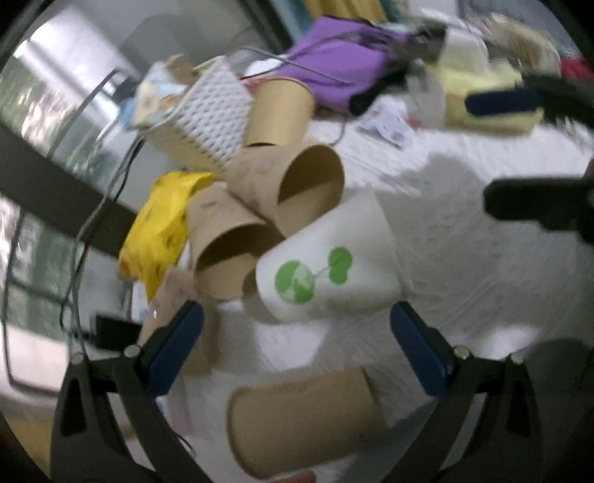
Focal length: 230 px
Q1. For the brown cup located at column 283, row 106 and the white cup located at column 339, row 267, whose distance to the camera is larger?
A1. The brown cup.

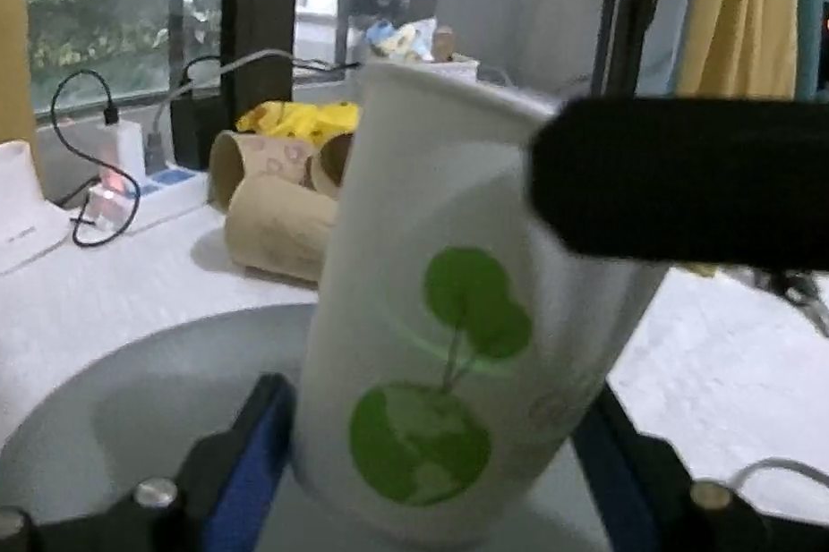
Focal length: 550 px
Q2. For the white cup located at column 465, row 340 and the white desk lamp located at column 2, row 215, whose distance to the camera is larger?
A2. The white desk lamp.

